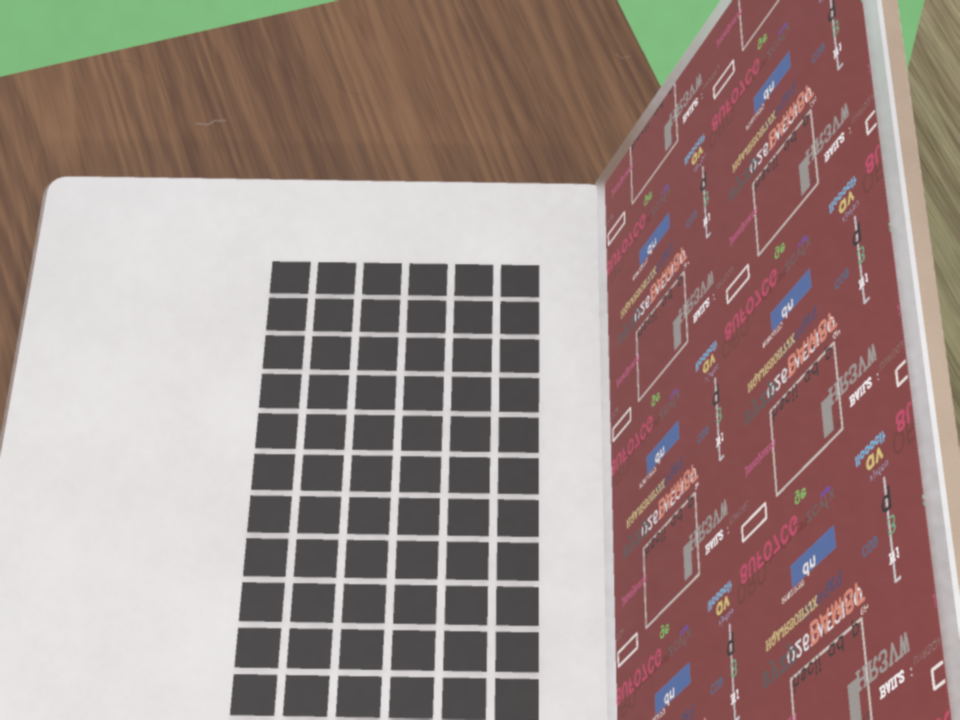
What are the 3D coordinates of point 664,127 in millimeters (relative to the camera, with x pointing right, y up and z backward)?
(73, 92, -831)

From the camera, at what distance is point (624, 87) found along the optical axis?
3.094 ft

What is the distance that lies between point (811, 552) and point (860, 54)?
0.543ft

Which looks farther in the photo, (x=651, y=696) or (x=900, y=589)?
(x=651, y=696)

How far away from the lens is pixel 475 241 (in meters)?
0.88

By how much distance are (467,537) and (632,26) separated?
56.59 inches

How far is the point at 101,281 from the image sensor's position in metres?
0.86

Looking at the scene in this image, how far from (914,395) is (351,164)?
38.2cm

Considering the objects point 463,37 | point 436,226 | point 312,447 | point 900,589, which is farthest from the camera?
point 463,37

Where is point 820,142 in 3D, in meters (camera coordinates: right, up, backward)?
(0.112, 0.072, -0.690)

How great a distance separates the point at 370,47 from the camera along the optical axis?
957mm

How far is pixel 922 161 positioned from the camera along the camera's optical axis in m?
1.19

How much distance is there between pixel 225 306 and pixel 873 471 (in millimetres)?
337

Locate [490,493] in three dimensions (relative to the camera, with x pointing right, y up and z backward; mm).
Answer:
(4, -51, -804)

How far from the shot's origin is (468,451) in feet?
2.67

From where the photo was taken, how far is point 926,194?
3.909 feet

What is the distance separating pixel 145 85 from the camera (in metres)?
0.94

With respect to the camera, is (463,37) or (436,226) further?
(463,37)

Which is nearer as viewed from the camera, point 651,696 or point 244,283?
point 651,696

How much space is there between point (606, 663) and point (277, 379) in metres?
0.18

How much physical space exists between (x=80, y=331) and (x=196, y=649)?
0.15 m

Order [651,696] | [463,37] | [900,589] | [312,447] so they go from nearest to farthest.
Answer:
[900,589], [651,696], [312,447], [463,37]

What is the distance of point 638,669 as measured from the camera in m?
0.73
